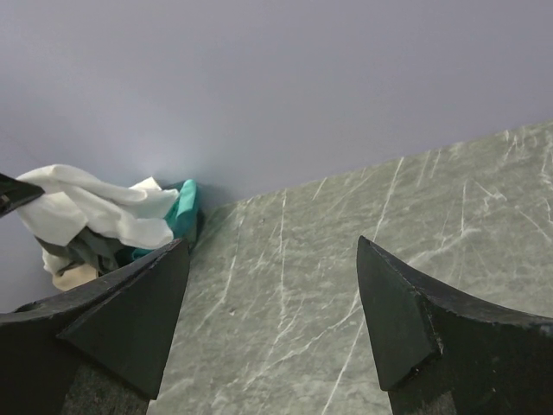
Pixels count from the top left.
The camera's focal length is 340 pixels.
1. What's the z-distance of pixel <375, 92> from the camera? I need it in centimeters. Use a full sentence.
Seen from the camera, pixel <375, 92> lies at a depth of 54.5 centimeters.
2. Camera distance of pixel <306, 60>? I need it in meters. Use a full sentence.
Measured from the camera, pixel <306, 60> is 0.533 meters away.
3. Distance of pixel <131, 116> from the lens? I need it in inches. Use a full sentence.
Relative to the camera, pixel <131, 116> sits at a depth of 27.3 inches.
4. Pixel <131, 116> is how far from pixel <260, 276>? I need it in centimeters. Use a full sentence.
distance from pixel <260, 276> to pixel <131, 116> is roughly 42.5 centimeters
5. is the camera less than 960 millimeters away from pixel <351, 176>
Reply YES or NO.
YES
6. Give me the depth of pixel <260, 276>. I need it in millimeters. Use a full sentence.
Pixel <260, 276> is at a depth of 567 millimeters.
